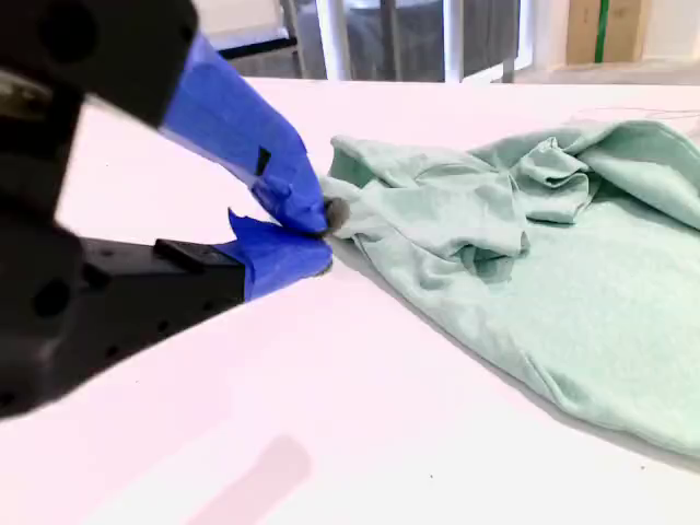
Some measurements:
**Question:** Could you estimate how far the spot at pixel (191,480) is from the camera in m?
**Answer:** 0.162m.

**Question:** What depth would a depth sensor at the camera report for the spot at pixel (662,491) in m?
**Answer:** 0.147m.

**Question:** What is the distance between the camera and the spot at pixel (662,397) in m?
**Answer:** 0.177m.

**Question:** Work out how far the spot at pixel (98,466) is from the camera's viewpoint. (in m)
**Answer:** 0.171m.

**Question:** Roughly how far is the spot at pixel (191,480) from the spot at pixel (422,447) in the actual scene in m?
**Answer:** 0.079m.

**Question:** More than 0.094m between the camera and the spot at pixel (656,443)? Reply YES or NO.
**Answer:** YES.

